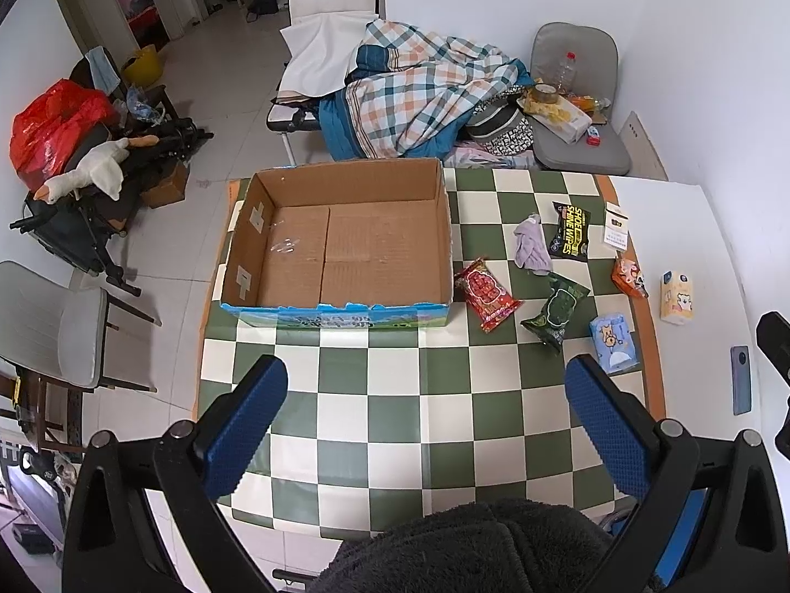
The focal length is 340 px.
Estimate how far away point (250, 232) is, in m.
0.508
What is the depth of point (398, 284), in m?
0.532
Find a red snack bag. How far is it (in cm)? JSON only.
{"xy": [491, 301], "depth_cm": 50.0}
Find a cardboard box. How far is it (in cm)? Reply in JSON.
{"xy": [168, 190], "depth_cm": 140.3}
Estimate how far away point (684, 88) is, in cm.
70.6
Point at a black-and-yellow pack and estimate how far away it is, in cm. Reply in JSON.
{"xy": [570, 242], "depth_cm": 56.0}
